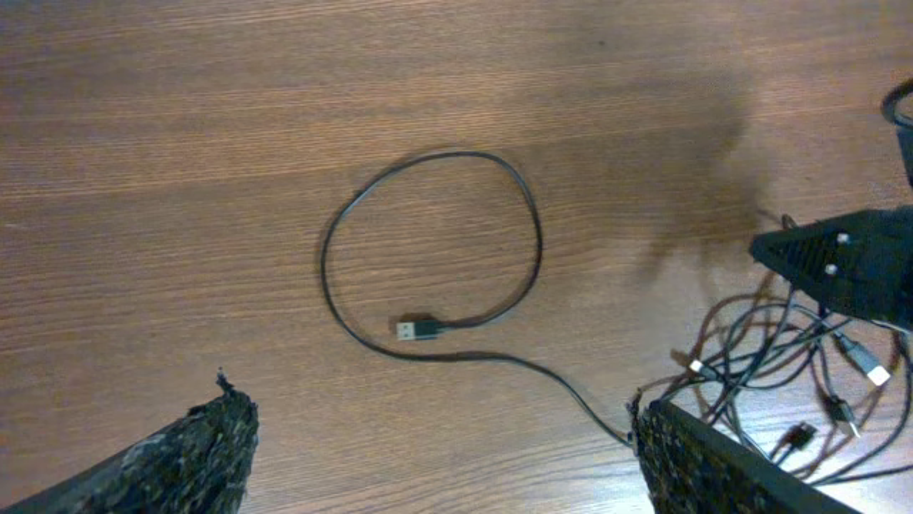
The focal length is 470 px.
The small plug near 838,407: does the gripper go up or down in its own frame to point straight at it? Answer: down
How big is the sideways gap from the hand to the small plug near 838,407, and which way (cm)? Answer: 31.6 centimeters right
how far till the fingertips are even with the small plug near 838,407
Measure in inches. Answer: 8.6 inches
